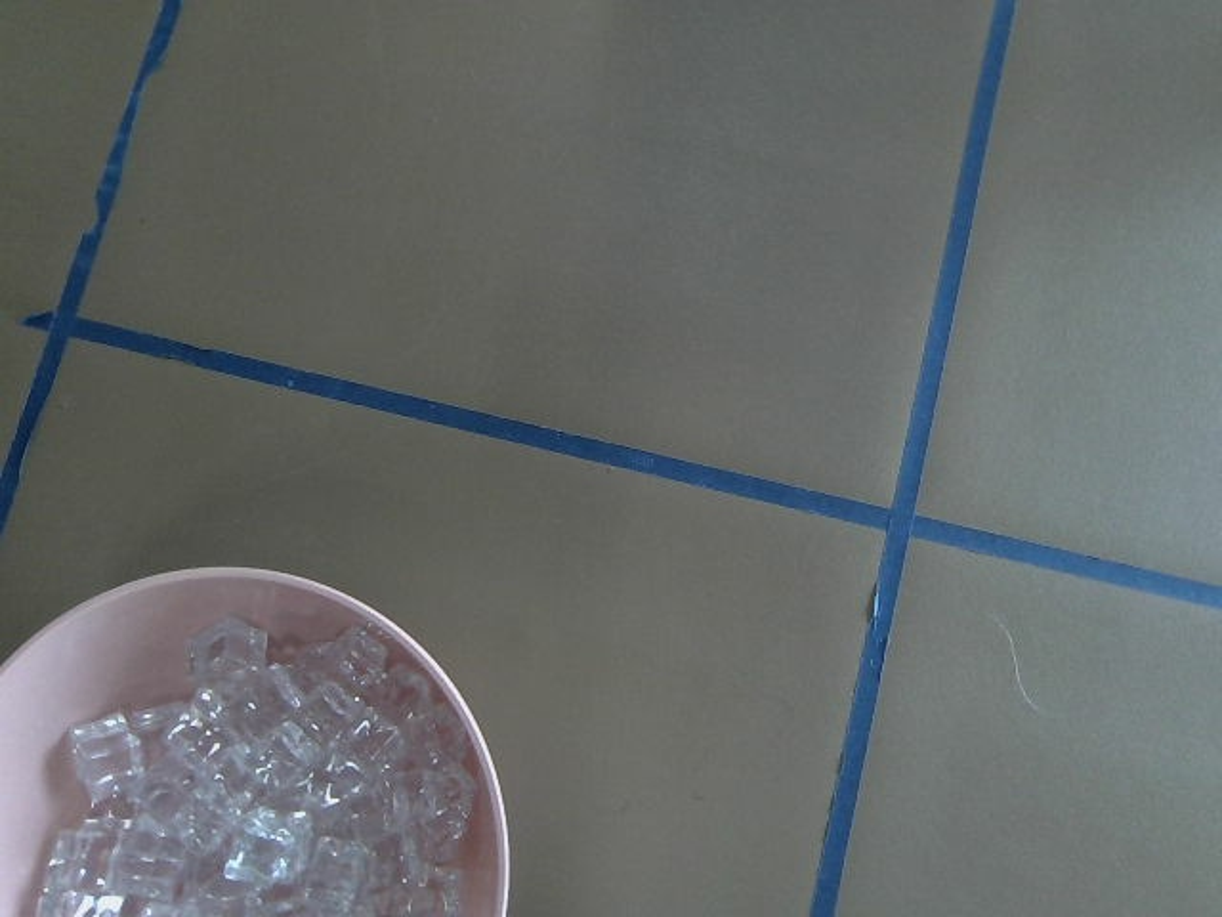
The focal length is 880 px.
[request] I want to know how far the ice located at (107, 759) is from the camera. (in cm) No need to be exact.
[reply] 35 centimeters
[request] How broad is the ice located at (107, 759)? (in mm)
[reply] 25 millimeters
